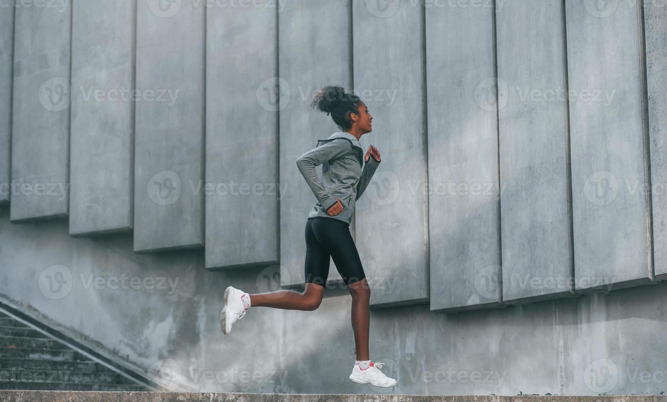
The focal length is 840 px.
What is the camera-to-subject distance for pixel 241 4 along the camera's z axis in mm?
10773

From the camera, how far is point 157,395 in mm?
4777

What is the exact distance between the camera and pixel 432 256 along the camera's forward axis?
9.06 metres

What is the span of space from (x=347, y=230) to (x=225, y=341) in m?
5.45

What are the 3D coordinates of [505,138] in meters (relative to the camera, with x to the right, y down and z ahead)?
(1.74, -0.64, 8.54)

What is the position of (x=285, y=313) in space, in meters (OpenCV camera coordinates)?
(-0.59, 1.39, 10.44)

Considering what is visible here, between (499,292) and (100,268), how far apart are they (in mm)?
6155

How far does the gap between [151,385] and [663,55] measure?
746 cm

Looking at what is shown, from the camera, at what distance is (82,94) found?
12.0 meters

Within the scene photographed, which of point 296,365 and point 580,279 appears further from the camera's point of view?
point 296,365

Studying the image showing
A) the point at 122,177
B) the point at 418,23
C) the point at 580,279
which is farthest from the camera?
the point at 122,177

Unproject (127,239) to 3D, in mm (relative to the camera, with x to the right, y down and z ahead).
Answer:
(-2899, 540, 11859)

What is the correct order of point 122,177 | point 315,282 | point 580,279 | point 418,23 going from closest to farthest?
point 315,282
point 580,279
point 418,23
point 122,177

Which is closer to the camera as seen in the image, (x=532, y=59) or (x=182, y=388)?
(x=532, y=59)

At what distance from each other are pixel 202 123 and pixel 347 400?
6748 mm

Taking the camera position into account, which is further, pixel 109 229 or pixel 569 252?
pixel 109 229

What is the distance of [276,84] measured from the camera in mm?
10391

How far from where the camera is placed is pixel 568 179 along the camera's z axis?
796 centimetres

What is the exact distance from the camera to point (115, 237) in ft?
39.3

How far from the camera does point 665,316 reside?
7.36 m

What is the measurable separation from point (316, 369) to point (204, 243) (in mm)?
2215

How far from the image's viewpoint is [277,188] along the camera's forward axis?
33.8 ft

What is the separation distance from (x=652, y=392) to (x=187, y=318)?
6031 millimetres
